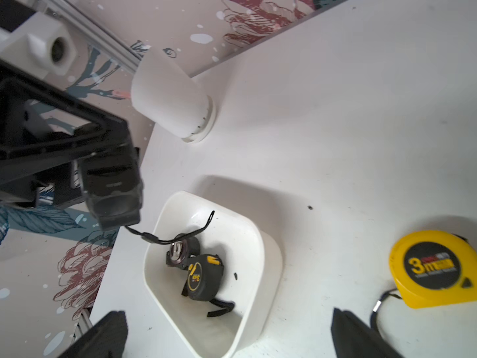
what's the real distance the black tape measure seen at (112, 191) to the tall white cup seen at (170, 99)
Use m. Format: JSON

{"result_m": 0.324}

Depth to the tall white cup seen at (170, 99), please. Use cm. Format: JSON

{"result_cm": 41.6}

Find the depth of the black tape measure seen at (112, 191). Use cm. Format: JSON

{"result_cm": 14.0}

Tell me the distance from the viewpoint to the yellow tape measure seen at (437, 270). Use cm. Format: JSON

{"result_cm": 17.6}

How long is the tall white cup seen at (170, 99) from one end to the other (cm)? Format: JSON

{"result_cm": 17.5}

